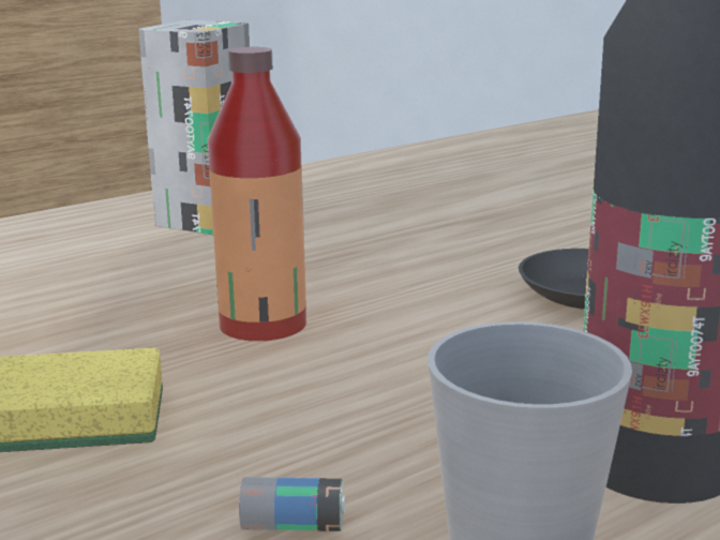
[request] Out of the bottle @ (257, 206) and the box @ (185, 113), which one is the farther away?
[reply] The box.
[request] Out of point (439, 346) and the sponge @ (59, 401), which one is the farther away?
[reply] The sponge @ (59, 401).
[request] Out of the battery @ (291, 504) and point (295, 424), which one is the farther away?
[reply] Point (295, 424).
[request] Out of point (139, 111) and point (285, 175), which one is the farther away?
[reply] Point (139, 111).
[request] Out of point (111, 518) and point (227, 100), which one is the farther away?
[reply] Point (227, 100).
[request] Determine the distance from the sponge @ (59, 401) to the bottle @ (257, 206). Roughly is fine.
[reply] 8 inches.
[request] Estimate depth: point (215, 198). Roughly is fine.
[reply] 28 inches.
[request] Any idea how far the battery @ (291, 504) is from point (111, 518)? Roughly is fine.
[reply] 4 inches.
